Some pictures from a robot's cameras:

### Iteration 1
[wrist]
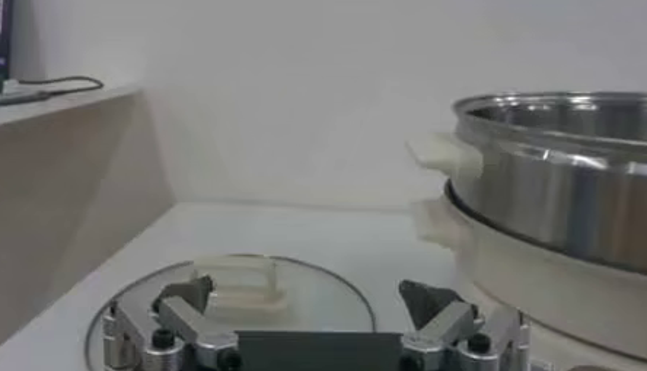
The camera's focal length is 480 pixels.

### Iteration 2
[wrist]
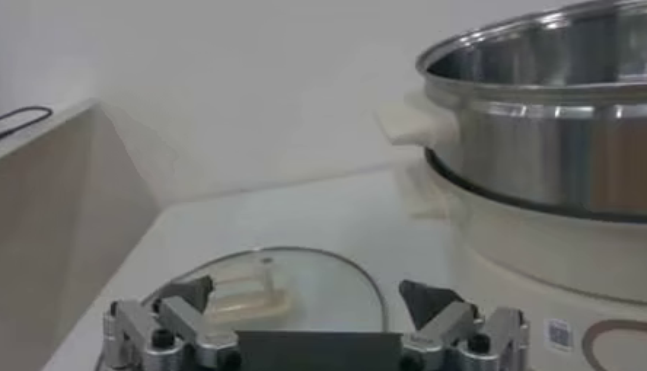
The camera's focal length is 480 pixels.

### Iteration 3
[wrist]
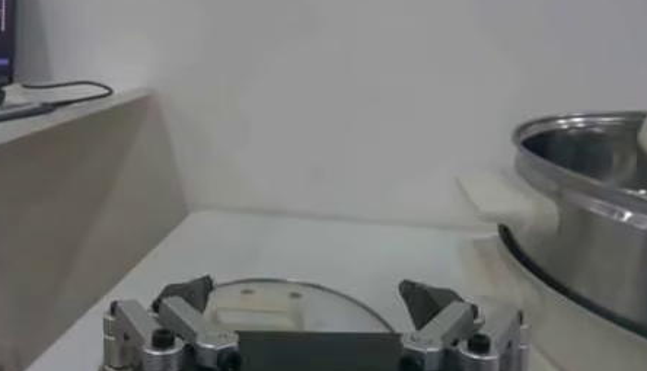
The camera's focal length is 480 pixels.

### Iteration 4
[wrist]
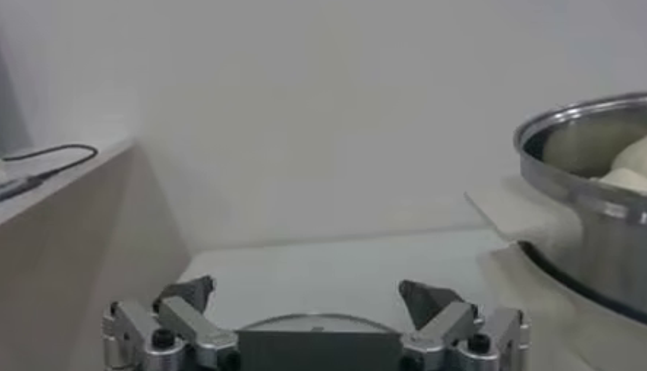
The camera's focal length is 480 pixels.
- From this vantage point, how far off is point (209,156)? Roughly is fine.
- I'd say 73 cm.
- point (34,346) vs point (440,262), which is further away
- Point (34,346) is deeper.
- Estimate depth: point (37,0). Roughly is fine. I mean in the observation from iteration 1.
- 79 cm, roughly.
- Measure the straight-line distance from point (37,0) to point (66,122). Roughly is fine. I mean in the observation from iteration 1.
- My estimate is 22 cm.
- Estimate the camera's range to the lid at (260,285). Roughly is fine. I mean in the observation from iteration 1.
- It's about 46 cm away.
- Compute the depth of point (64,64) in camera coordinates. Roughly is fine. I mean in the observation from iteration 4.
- It's 71 cm away.
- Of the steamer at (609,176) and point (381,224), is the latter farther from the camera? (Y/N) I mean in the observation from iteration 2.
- Y
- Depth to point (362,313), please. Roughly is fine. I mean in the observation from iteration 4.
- Around 57 cm.
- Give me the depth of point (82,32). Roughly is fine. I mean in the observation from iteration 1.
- It's 79 cm away.
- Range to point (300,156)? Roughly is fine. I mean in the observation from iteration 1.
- Point (300,156) sits about 79 cm away.
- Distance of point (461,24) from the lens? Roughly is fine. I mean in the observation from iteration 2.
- I'd say 68 cm.
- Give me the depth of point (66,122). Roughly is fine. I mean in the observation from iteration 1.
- Somewhere near 84 cm.
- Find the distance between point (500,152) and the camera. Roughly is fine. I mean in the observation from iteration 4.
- Close to 69 cm.
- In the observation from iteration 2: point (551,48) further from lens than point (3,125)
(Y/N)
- N
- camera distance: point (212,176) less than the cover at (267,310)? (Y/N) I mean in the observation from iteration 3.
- N
